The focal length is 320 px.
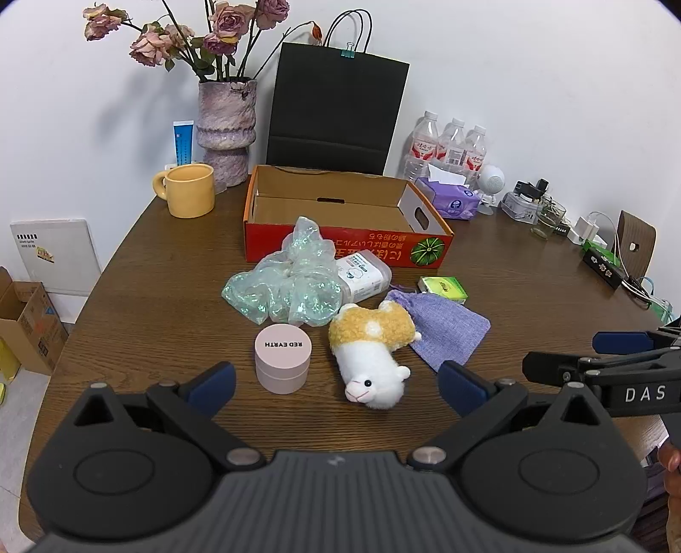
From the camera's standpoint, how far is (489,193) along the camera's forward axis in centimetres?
78.1

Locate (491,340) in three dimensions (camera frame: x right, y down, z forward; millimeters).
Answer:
(227, 80, 424)

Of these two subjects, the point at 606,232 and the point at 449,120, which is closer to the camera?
the point at 449,120

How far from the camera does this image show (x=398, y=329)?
347mm

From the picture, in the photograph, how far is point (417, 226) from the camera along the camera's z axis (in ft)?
1.98

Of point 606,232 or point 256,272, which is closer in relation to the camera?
point 256,272

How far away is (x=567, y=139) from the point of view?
72.3 cm

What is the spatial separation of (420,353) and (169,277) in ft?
1.18

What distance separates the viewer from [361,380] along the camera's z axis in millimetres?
294

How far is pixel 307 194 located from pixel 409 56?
0.42 metres

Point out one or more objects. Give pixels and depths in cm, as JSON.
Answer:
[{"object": "iridescent bag", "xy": [284, 280], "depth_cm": 35.8}, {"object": "roses", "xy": [187, 33], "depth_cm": 41.4}, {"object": "plastic box", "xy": [363, 272], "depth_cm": 42.2}]

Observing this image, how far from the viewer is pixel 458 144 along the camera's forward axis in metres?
0.71

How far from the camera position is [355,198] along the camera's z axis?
0.66m

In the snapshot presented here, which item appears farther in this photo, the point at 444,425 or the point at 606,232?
the point at 606,232

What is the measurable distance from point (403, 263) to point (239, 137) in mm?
414

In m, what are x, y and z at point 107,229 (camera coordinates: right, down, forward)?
(-0.703, -0.172, 0.778)

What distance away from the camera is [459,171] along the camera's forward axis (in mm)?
736

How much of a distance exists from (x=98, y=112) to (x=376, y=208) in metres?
0.76
